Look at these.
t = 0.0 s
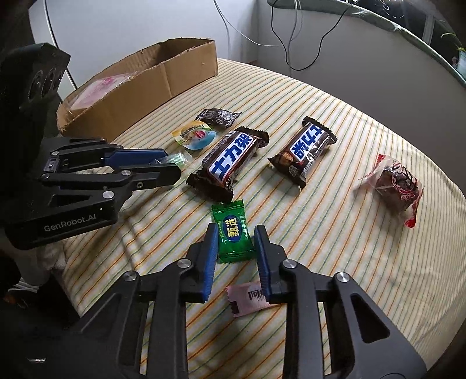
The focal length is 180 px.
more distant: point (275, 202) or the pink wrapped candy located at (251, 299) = point (275, 202)
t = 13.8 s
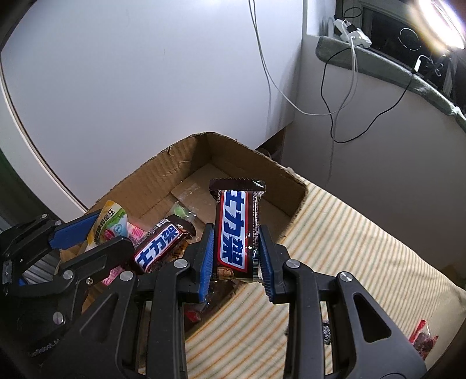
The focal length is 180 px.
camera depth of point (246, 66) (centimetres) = 29.6
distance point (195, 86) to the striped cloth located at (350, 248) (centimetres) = 31.9
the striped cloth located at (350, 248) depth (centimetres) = 17.8
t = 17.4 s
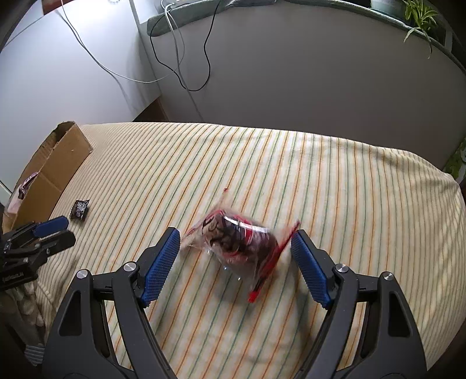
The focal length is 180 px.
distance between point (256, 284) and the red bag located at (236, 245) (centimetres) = 2.6
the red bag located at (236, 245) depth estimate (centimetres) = 9.2
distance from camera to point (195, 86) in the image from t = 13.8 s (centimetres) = 24.9
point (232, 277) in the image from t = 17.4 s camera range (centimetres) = 11.3
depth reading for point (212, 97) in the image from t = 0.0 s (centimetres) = 22.2
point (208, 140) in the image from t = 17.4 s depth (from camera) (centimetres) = 19.4
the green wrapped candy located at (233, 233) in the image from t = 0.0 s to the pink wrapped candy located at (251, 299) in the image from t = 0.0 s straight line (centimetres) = 4.7
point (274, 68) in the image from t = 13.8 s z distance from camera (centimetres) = 35.4
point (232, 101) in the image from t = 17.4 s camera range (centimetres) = 53.9
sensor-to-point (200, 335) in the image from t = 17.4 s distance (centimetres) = 8.9
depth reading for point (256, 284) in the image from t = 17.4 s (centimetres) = 8.8
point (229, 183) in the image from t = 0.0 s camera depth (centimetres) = 13.5
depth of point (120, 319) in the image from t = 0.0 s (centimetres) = 3.9
